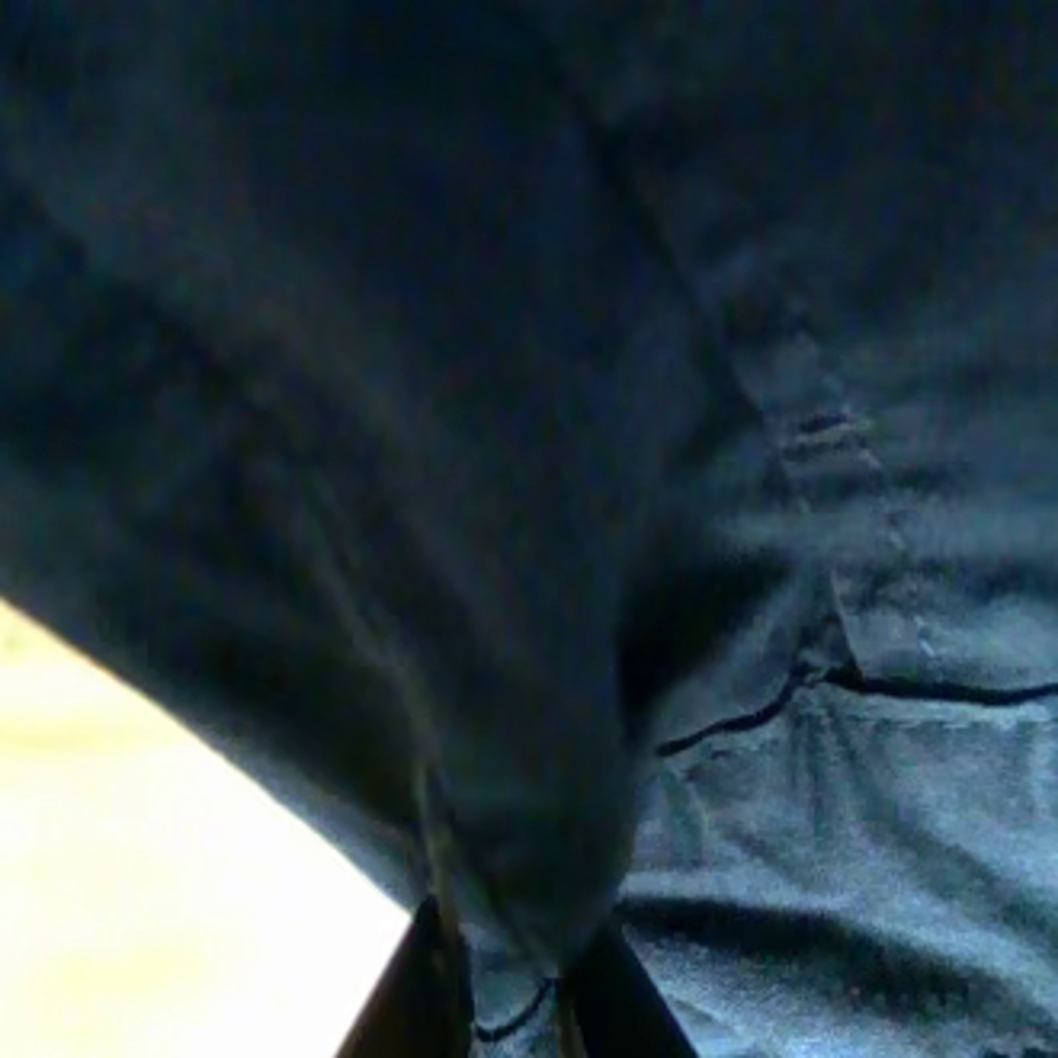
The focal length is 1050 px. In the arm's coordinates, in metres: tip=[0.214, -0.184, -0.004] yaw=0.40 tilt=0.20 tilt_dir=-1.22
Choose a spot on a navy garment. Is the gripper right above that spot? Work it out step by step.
Navy garment: at (758, 437)
Where the gripper would land: (507, 870)
Error right in the image ≈ 0.018 m
Error up in the image ≈ 0.047 m
Image right, in the arm's axes = (cos(yaw), sin(yaw)) = (cos(0.40), sin(0.40)) = (0.921, 0.389)
Image up, in the arm's axes = (-sin(yaw), cos(yaw)) = (-0.389, 0.921)
Move = error right × image right + error up × image up = 0.018 × (0.921, 0.389) + 0.047 × (-0.389, 0.921) = (-0.002, 0.050) m
Goal = tip + move = (0.214, -0.184) + (-0.002, 0.050) = (0.212, -0.134) m
Distance to move = √((-0.002)² + 0.050²) = 0.050 m
Lined up (within 0.02 m)? 0.050 ≥ 0.02, so no
